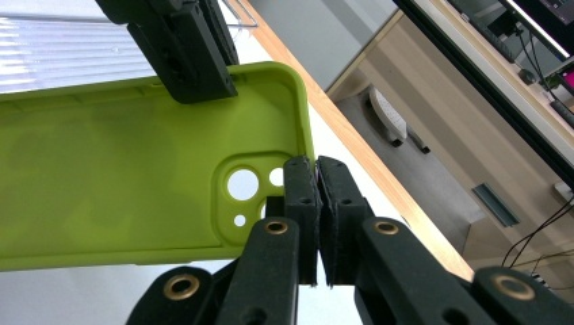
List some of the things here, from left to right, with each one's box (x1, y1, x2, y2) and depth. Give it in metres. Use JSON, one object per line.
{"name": "wooden desk", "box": [245, 3, 474, 279], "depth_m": 0.467}
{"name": "black keyboard", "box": [448, 0, 514, 64], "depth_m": 1.271}

